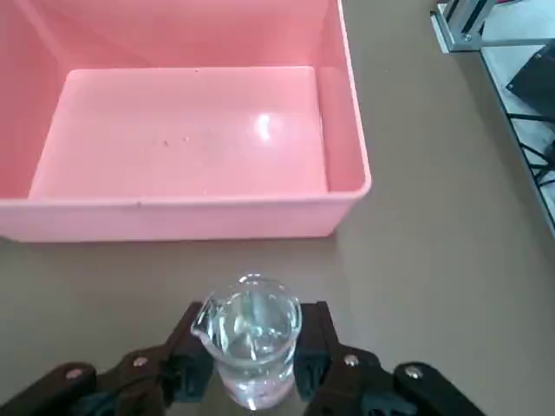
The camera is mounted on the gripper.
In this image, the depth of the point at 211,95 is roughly 38.8 cm.
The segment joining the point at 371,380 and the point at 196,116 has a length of 34.2 cm.
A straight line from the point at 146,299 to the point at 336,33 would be 29.7 cm long.
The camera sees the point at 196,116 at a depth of 37.5 cm.
